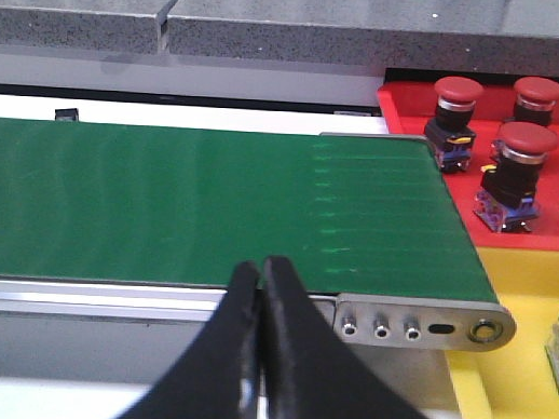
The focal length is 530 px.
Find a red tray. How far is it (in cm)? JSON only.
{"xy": [408, 103], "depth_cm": 53.6}
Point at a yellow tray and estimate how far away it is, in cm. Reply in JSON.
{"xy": [504, 384], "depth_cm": 28.2}
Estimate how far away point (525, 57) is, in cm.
49.8
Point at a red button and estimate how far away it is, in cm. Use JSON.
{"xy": [451, 88], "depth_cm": 42.3}
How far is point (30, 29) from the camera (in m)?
0.518
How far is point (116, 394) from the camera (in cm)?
27.6
